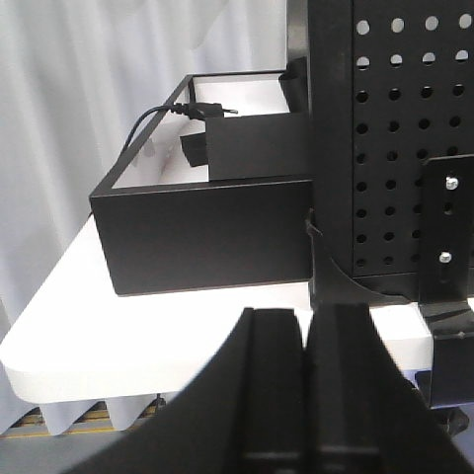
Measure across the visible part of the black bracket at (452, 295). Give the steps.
Real span ≈ 14.5 cm
Edge pixels: (450, 406), (456, 156)
Span in pixels = √((456 - 450)² + (406 - 156)²) = 250 px
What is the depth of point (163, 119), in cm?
45.4
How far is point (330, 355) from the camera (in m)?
0.092
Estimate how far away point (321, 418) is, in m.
0.074
